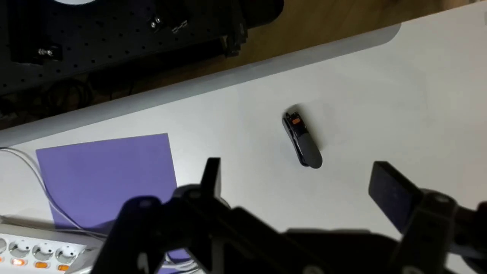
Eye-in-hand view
If the image were wrongly displayed as its mirror image, which way would one look from the black stapler to find the white power strip, left or right?
Options: right | left
right

A lid slides in horizontally and hides the white power strip only after hiding the black stapler. From which side of the image does it enter: left or right?
Options: right | left
right

If a gradient fades the image to black at its top edge, which of the white power strip or the black stapler would be dimmed more?
Options: the white power strip | the black stapler
the black stapler

